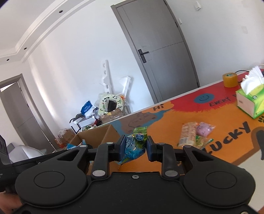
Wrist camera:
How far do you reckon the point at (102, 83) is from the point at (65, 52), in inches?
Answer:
I get 36.8 inches.
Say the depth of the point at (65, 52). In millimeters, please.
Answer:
Its depth is about 1788 millimeters.
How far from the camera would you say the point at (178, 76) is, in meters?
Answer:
1.874 meters from the camera.
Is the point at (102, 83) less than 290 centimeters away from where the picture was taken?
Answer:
Yes
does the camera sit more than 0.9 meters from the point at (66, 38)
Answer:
Yes
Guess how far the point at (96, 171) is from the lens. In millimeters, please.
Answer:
About 58 millimeters from the camera.
